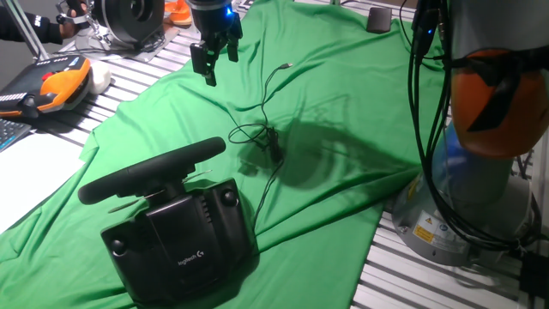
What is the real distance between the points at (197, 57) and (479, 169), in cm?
51.2
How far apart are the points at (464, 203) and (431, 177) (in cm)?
6.9
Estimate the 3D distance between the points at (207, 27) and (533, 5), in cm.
50.5
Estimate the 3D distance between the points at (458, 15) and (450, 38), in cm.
3.0
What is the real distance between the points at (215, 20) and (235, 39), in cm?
10.2
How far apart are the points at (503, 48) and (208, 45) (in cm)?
49.1
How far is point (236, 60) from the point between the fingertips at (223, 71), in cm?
4.3
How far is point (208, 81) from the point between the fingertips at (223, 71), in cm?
5.6
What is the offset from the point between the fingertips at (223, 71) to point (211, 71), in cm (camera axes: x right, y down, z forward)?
-1.5, 1.4, -6.5
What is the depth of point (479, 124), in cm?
50.0
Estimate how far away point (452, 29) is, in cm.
50.0
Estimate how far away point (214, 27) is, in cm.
72.2
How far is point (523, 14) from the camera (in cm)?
44.1
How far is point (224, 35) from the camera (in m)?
0.78
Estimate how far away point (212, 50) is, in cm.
76.6
